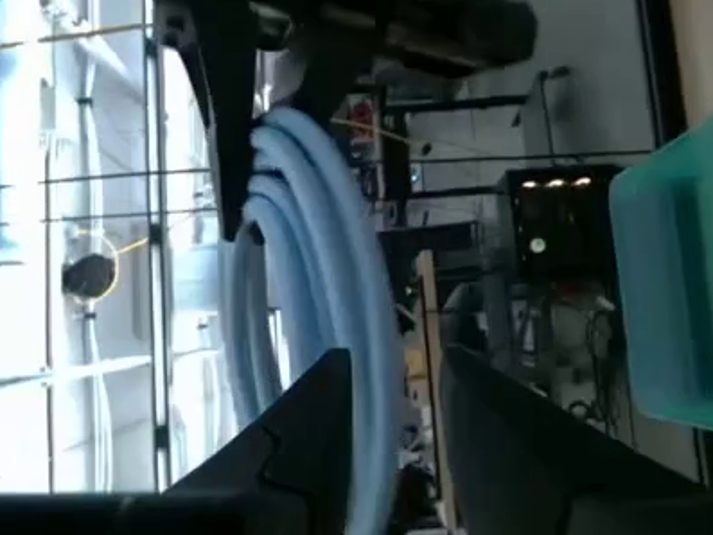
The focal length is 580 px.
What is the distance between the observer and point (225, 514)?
3.6 cm

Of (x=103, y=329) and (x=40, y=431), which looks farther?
(x=103, y=329)

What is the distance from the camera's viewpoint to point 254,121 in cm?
18.3

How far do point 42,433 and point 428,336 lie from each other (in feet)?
7.14

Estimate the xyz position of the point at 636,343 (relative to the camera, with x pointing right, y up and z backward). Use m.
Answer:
(0.223, -0.061, -0.469)

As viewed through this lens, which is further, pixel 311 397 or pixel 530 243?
pixel 530 243

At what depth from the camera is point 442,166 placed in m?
3.42

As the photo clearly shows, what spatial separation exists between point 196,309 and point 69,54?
172.2 cm

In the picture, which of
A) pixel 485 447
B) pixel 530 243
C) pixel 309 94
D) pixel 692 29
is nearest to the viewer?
pixel 485 447

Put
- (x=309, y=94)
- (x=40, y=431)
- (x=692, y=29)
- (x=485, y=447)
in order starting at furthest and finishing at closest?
(x=40, y=431) > (x=692, y=29) > (x=309, y=94) > (x=485, y=447)

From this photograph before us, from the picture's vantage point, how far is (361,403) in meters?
0.14

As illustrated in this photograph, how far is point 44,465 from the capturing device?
3.12 m

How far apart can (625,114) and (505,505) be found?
278.1 centimetres

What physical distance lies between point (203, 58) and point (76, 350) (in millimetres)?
3710

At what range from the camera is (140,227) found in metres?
3.69

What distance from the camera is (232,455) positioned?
66 millimetres

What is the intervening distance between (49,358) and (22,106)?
4.549 ft

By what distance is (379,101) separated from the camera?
3.20 metres

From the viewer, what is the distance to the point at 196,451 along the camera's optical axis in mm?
3658

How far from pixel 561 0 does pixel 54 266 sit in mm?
3190

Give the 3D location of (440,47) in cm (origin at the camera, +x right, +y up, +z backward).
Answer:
(3.0, 7.8, -20.8)

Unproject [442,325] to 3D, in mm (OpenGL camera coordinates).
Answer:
(406, -278, -2782)

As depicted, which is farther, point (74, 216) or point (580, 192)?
point (74, 216)
